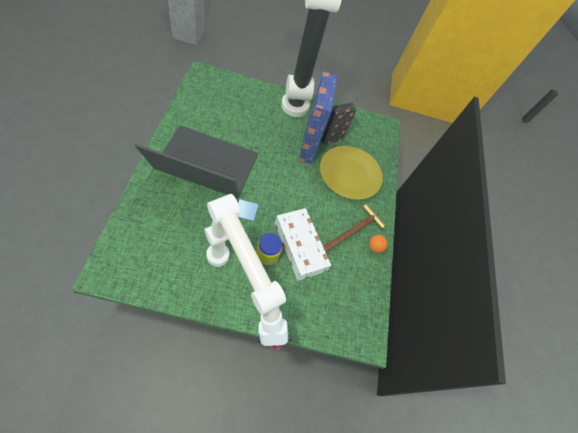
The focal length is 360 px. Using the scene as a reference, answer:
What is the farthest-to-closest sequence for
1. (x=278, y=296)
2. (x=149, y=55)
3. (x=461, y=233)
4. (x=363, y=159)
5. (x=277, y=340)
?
(x=149, y=55) > (x=363, y=159) > (x=461, y=233) > (x=277, y=340) > (x=278, y=296)

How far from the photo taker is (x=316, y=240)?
1.245 meters

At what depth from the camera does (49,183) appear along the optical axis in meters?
1.912

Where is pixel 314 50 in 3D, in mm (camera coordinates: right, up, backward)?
(94, 606, -1322)

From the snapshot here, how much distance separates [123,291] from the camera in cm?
111.1

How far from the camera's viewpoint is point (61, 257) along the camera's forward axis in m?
1.742

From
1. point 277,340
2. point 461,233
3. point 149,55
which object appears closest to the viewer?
point 277,340

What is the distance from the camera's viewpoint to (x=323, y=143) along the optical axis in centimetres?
153.0

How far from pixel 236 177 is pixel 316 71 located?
5.539 feet

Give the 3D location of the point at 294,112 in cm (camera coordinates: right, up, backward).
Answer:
(2.3, 44.9, -155.3)

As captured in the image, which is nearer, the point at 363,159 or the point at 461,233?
the point at 461,233

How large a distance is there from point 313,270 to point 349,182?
447mm

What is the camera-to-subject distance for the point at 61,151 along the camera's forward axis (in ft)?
6.603

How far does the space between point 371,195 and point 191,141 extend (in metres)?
0.740

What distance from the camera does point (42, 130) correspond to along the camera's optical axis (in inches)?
80.93

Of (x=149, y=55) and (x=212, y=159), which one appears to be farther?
(x=149, y=55)

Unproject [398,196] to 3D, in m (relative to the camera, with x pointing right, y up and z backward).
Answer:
(0.643, 0.117, -2.122)

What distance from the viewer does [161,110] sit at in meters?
2.272

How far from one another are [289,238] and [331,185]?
0.324 metres

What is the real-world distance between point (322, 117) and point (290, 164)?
0.884ft

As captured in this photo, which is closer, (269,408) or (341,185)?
(341,185)

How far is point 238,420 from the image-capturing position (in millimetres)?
1551

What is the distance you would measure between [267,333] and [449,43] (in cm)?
212.3
